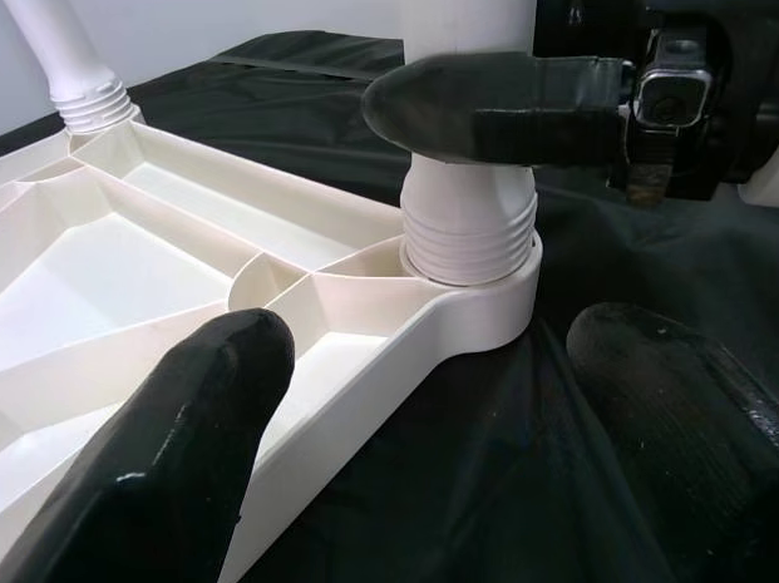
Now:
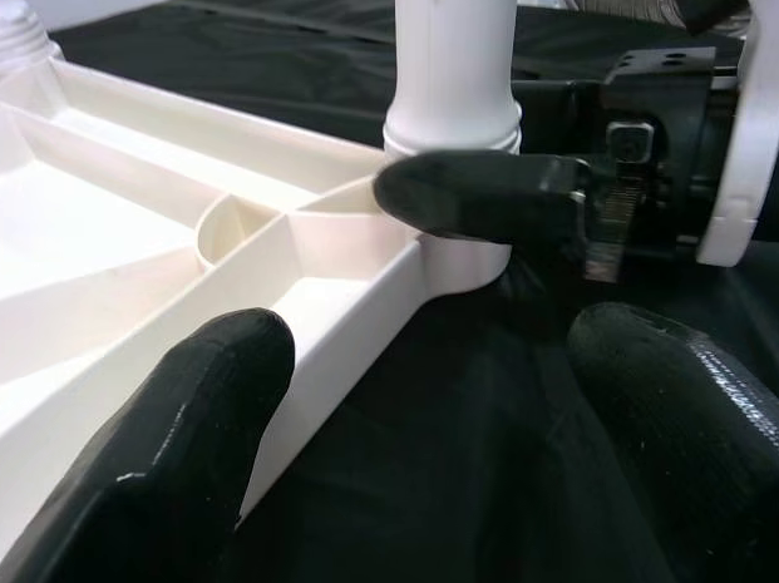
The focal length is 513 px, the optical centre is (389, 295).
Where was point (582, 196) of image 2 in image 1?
moved
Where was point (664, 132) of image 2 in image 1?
moved
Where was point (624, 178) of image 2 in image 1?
moved
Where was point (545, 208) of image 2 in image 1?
moved
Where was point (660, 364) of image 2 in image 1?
on the gripper
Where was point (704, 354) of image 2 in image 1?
on the gripper
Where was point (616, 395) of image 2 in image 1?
on the gripper
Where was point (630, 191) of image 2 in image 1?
moved
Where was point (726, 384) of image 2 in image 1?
on the gripper
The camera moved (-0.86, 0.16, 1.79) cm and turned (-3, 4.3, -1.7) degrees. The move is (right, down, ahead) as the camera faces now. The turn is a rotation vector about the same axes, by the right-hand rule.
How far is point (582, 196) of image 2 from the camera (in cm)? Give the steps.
Match in image 1: it moved, so can't triangulate
Depth ≈ 13.1 cm
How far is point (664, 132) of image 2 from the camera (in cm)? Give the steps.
Match in image 1: it moved, so can't triangulate
Depth ≈ 13.4 cm
